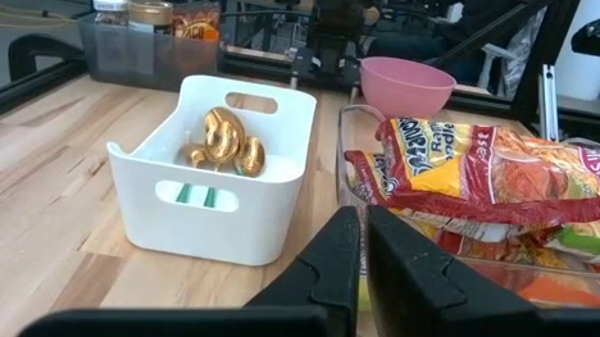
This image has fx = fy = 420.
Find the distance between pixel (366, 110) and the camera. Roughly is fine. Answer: Somewhere near 66 centimeters.
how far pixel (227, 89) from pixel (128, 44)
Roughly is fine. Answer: I get 23 centimeters.
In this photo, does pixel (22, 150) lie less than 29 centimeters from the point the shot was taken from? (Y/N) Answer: N
